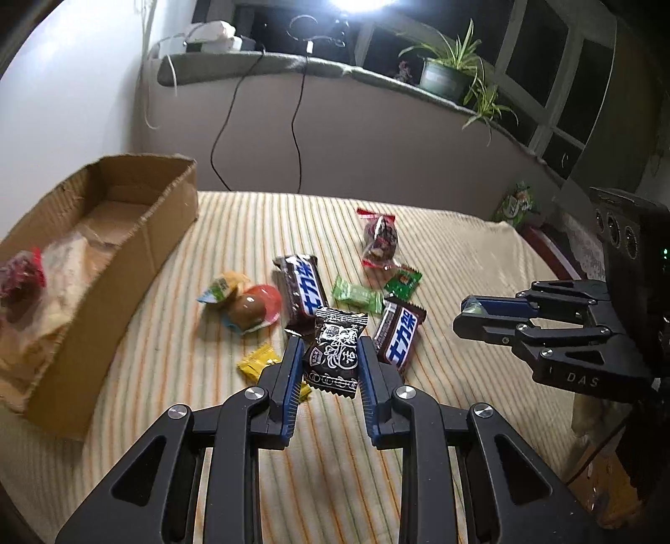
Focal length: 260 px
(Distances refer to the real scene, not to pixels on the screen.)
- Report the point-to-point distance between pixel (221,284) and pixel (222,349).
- 4.6cm
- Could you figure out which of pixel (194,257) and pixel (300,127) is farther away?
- pixel (300,127)
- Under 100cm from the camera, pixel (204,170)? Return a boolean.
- true
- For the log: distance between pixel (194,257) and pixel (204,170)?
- 42.1cm
